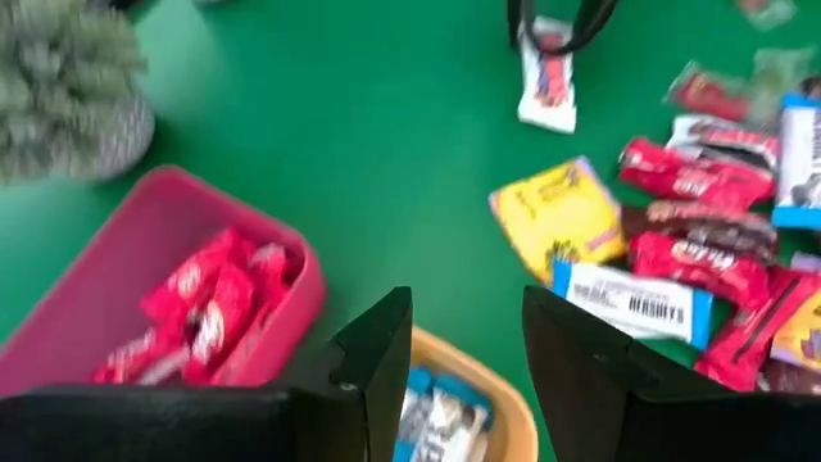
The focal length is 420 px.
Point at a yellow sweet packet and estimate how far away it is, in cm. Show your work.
Position in the image: (554, 209)
Edges: (512, 242), (613, 199)
Apparent size = sqrt((613 - 512)^2 + (242 - 199)^2) = 110 px
True size ≈ 7.6 cm
Depth = focal length * true size / apparent size = 420 * 7.6 / 110 = 29.0 cm
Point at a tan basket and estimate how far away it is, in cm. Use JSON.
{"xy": [511, 438], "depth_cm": 21.3}
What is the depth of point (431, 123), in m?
0.327
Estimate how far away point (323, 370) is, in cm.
6.4
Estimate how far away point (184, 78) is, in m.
0.370
